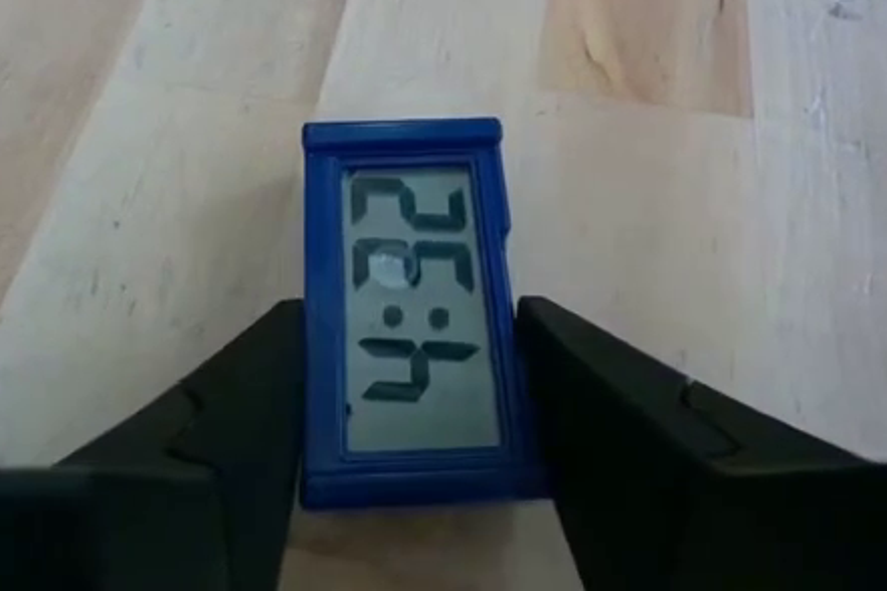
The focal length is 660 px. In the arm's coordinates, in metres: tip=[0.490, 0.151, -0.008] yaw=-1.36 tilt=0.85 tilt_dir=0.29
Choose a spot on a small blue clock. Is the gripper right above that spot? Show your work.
Small blue clock: at (407, 314)
Where the gripper would land: (429, 340)
Gap right in the picture ≈ -0.003 m
Gap up in the picture ≈ 0.000 m
Picture right, in the arm's axes = (cos(yaw), sin(yaw)) = (cos(-1.36), sin(-1.36)) = (0.209, -0.978)
Picture up, in the arm's axes = (-sin(yaw), cos(yaw)) = (0.978, 0.209)
Move = gap right × picture right + gap up × picture up = -0.003 × (0.209, -0.978) + 0.000 × (0.978, 0.209) = (-0.001, 0.003) m
Goal = tip + move = (0.490, 0.151) + (-0.001, 0.003) = (0.489, 0.154) m
Distance to move = √((-0.001)² + 0.003²) = 0.003 m
Lined up (within 0.02 m)? 0.003 < 0.02, so yes
